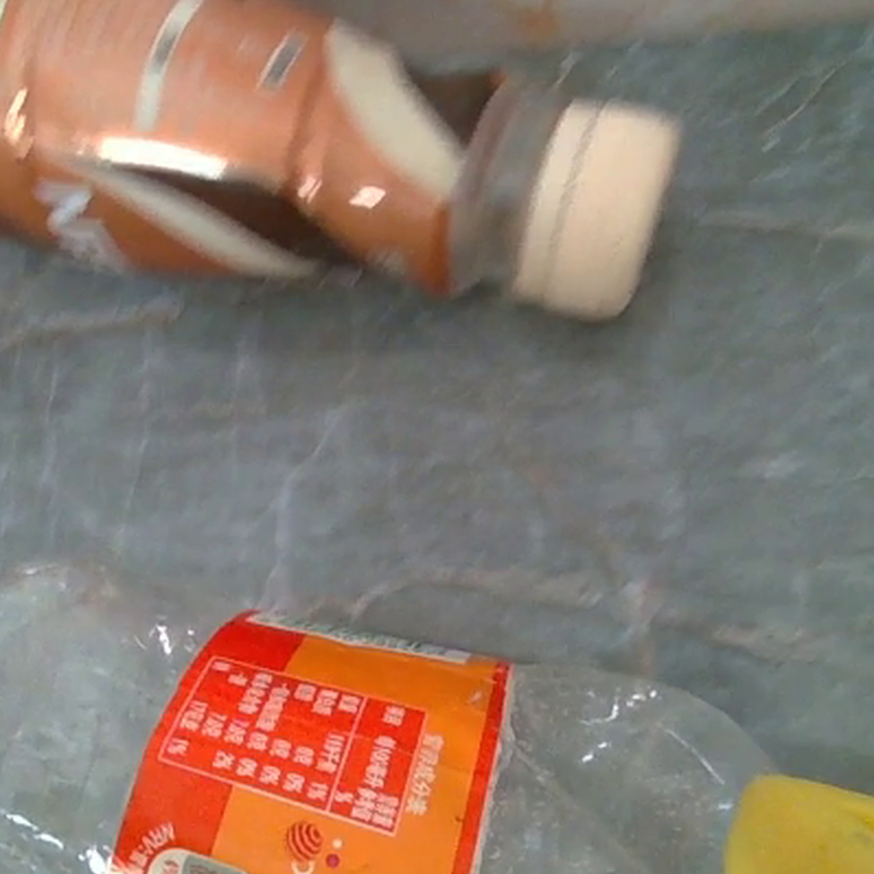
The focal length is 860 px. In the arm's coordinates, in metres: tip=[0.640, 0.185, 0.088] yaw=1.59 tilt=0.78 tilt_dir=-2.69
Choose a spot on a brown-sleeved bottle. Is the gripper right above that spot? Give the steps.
Brown-sleeved bottle: pixel (169, 132)
Going straight down, the gripper lands at: (366, 808)
Error right in the image ≈ -0.033 m
Error up in the image ≈ 0.103 m
Image right, in the arm's axes = (cos(yaw), sin(yaw)) = (cos(1.59), sin(1.59)) = (-0.019, 1.000)
Image up, in the arm's axes = (-sin(yaw), cos(yaw)) = (-1.000, -0.019)
Move = error right × image right + error up × image up = -0.033 × (-0.019, 1.000) + 0.103 × (-1.000, -0.019) = (-0.102, -0.035) m
Target = tip + move = (0.640, 0.185) + (-0.102, -0.035) = (0.538, 0.150) m
Length of the move = √((-0.102)² + (-0.035)²) = 0.108 m
Lined up (within 0.02 m)? 0.108 ≥ 0.02, so no
